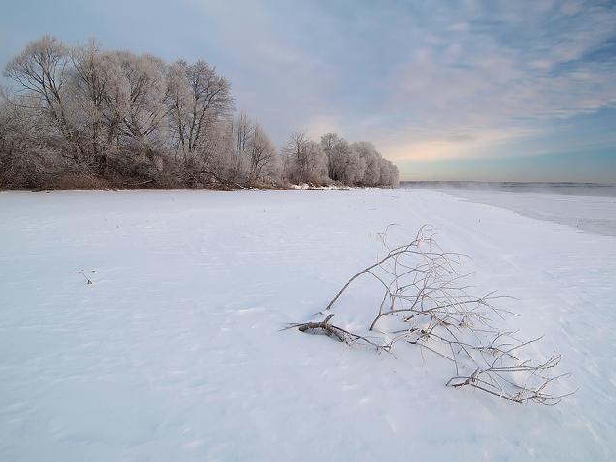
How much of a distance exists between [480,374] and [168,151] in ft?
90.0

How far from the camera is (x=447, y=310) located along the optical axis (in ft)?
13.7

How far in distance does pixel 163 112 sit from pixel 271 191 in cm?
1096

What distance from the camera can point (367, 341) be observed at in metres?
3.19

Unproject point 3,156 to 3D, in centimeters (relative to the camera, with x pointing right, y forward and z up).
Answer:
(-1722, 1729, 420)

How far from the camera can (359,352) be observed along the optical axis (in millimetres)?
3196

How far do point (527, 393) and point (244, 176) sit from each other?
1250 inches

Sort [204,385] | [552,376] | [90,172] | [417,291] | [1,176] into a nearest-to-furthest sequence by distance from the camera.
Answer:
[204,385], [552,376], [417,291], [1,176], [90,172]

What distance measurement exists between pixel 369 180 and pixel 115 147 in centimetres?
5632

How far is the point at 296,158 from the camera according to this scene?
54745 millimetres

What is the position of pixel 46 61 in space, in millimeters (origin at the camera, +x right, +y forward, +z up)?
(-17528, 20488, 11386)

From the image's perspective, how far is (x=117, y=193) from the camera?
18.3 metres

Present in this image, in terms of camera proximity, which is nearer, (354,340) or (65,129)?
(354,340)

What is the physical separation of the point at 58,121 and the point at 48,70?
376 centimetres

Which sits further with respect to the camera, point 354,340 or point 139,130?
point 139,130

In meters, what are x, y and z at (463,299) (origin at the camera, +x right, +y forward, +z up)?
(2.40, 4.73, -1.05)

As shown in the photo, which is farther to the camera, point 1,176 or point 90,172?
point 90,172

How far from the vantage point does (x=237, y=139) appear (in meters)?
40.1

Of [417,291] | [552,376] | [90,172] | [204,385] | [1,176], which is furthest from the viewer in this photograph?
[90,172]

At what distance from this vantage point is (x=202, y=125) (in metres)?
29.2

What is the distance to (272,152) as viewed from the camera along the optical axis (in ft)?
136

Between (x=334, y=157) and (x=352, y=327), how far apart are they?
60627 mm

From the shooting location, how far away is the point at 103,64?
2092 cm
